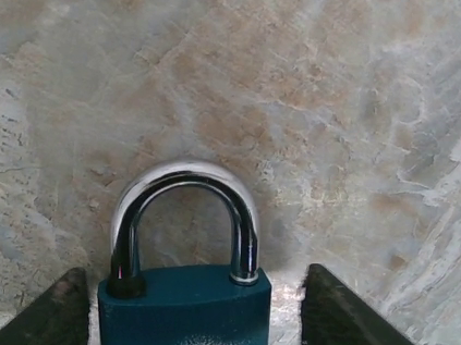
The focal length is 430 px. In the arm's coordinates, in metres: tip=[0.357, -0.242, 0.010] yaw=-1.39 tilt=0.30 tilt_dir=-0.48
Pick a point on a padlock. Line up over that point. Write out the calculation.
Padlock: pixel (185, 329)
Where the gripper would land: (196, 290)
Gap right in the image: about -0.005 m
Gap up in the image: about -0.003 m
Image right, in the arm's axes = (cos(yaw), sin(yaw)) = (cos(-1.39), sin(-1.39)) = (0.180, -0.984)
Image up, in the arm's axes = (-sin(yaw), cos(yaw)) = (0.984, 0.180)
Move = gap right * image right + gap up * image up = -0.005 * (0.180, -0.984) + (-0.003) * (0.984, 0.180) = (-0.004, 0.004) m
New position = tip + move = (0.357, -0.242) + (-0.004, 0.004) = (0.353, -0.238) m
Length of the move = sqrt((-0.004)^2 + 0.004^2) = 0.006 m
Lined up before the move (within 0.02 m)? 0.006 < 0.02, so yes
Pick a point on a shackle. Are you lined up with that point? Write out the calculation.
Shackle: pixel (178, 173)
Where the gripper would land: (196, 290)
Gap right in the image: about -0.003 m
Gap up in the image: about 0.027 m
Image right, in the arm's axes = (cos(yaw), sin(yaw)) = (cos(-1.39), sin(-1.39)) = (0.180, -0.984)
Image up, in the arm's axes = (-sin(yaw), cos(yaw)) = (0.984, 0.180)
Move = gap right * image right + gap up * image up = -0.003 * (0.180, -0.984) + 0.027 * (0.984, 0.180) = (0.026, 0.008) m
New position = tip + move = (0.357, -0.242) + (0.026, 0.008) = (0.383, -0.234) m
Length of the move = sqrt(0.026^2 + 0.008^2) = 0.027 m
Lined up (within 0.02 m)? 0.027 >= 0.02, so no
